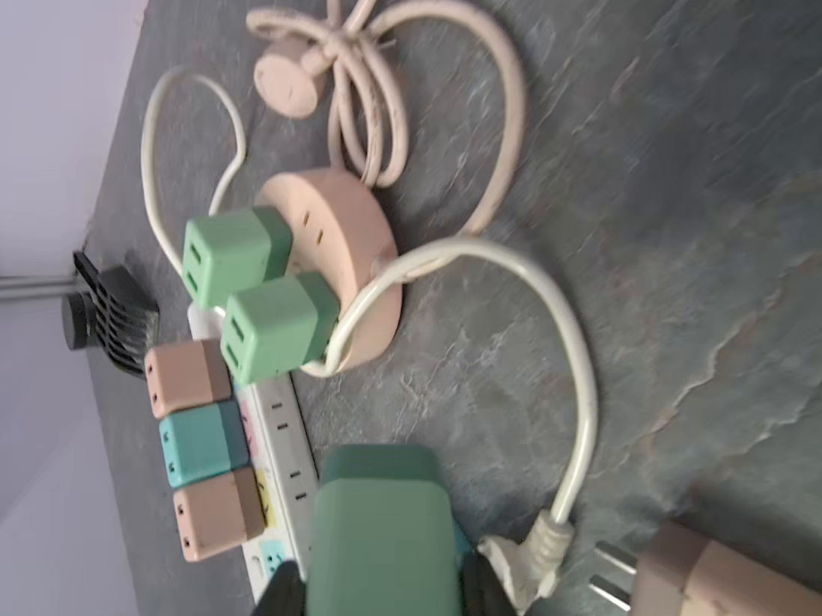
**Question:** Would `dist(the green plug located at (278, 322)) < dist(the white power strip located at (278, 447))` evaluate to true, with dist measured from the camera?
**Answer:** Yes

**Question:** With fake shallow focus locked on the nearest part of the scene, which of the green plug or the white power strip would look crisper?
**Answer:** The green plug

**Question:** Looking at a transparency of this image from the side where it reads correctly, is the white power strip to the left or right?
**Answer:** Left

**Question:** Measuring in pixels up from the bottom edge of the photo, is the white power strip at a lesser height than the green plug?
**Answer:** Yes

